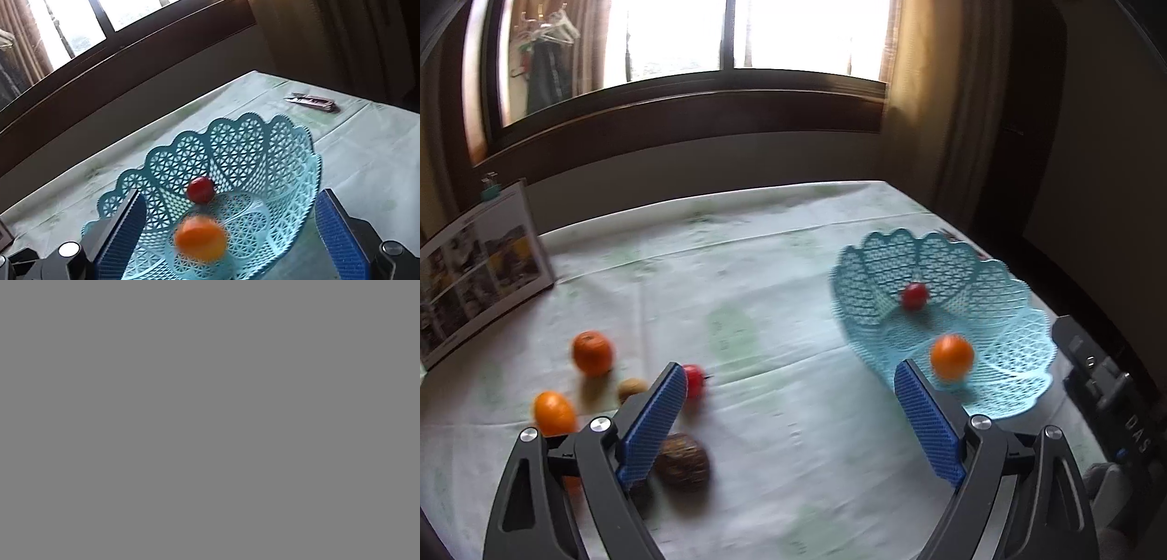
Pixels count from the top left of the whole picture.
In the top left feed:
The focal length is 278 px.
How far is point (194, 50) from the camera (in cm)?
79.8
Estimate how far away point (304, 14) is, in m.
0.736
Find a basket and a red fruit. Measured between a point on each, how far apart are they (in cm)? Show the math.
Basket: at (277, 152), depth: about 24.9 cm
Red fruit: at (200, 190), depth: about 26.2 cm
Gap across the image: about 8.1 cm
Depth gap = 26.2 - 24.9 = 1.3 cm
Distance = sqrt(gap across the image^2 + depth gap^2) = sqrt(8.1^2 + 1.3^2) = 8.2 cm
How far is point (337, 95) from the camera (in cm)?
35.1
